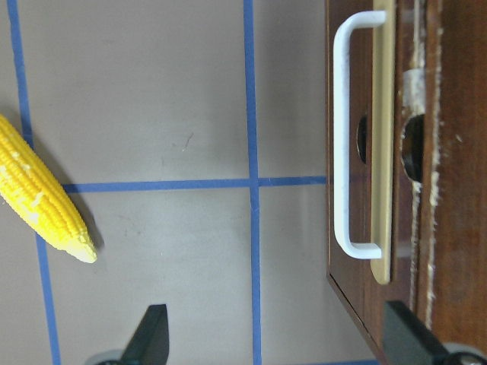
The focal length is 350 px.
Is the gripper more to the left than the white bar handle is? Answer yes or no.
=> yes
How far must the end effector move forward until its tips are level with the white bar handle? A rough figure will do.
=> 0.08 m
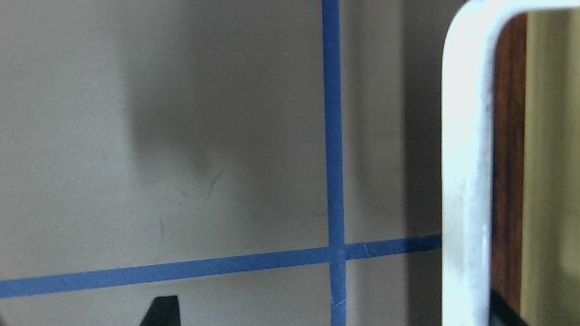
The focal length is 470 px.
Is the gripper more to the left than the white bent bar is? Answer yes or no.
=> yes
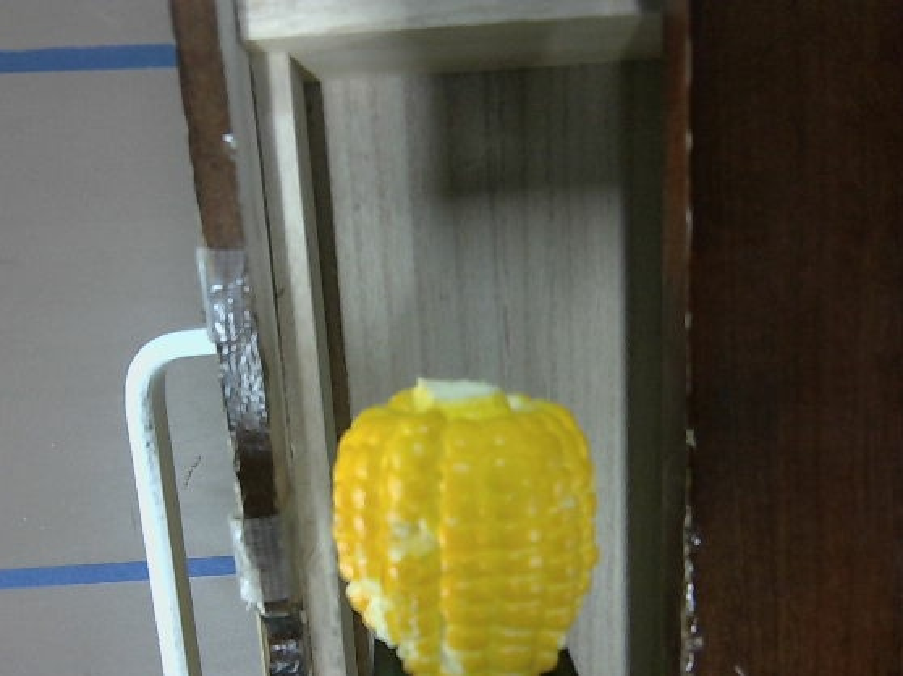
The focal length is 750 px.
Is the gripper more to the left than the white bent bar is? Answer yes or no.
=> no
